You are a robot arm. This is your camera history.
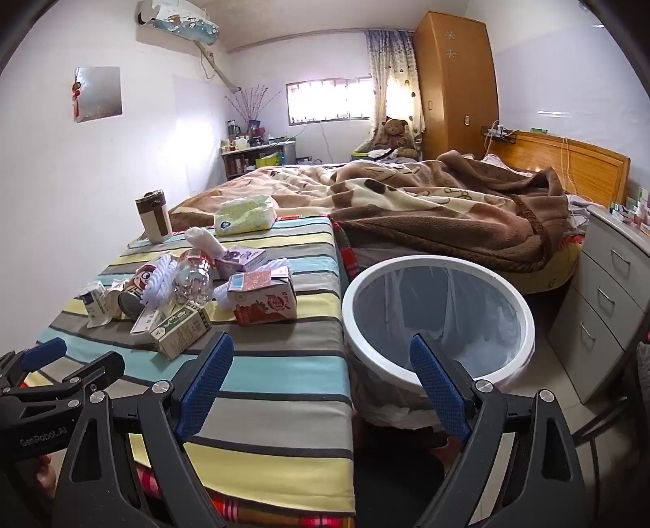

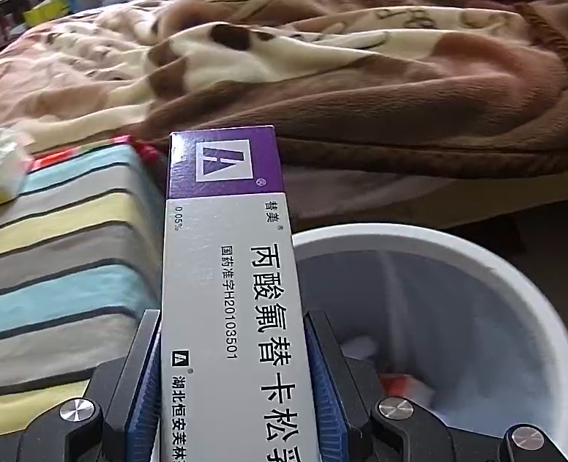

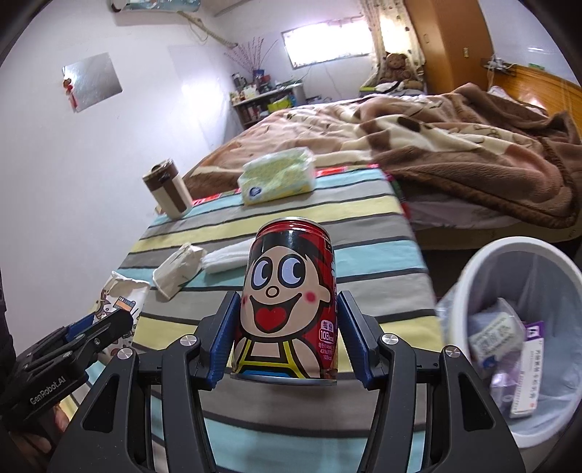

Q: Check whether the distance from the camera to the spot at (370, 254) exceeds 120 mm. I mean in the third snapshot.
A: yes
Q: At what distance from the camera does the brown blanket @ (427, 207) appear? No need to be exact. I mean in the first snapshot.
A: 731 mm
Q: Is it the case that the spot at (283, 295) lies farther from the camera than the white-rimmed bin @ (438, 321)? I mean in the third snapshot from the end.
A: no
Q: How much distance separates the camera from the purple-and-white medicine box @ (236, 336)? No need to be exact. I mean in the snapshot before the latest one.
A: 103 mm
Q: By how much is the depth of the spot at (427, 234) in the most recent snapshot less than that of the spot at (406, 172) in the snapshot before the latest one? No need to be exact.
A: 89 mm
